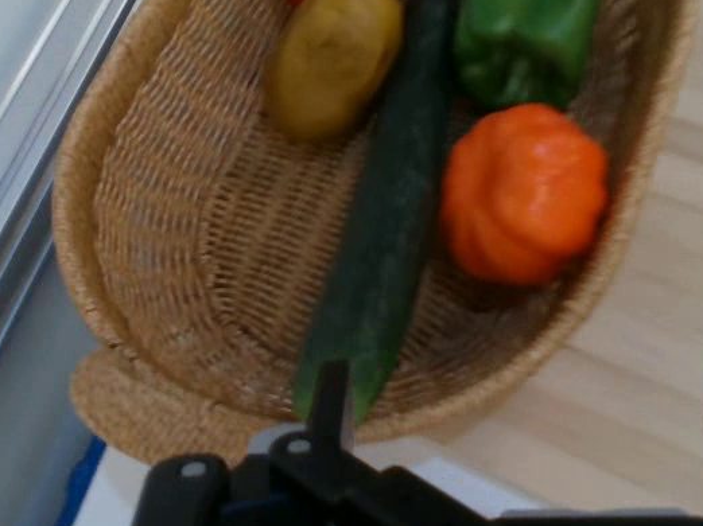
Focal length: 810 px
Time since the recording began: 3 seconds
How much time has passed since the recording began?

3 seconds.

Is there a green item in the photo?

Yes, there is.

Checking: how far is the point at pixel column 700, row 271 from the basket at pixel column 175, row 256? Answer in a sentence.

Going straight from the point at pixel column 700, row 271 to the basket at pixel column 175, row 256 covers 26.3 centimetres.

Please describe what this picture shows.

The picture shows a view from above of several vegetables or similar produce items in a woven container, with part of a black gripper at the bottom edge.

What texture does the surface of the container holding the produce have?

A woven, wicker-like texture.

Tell me the distance from the viewpoint to the point at pixel column 700, row 271. Answer in a sentence.

The scene depth at the point at pixel column 700, row 271 is 39.1 centimetres.

Quick one: depth of the basket at pixel column 175, row 256? Answer in a sentence.

The basket at pixel column 175, row 256 appears at a camera distance of 43.0 centimetres.

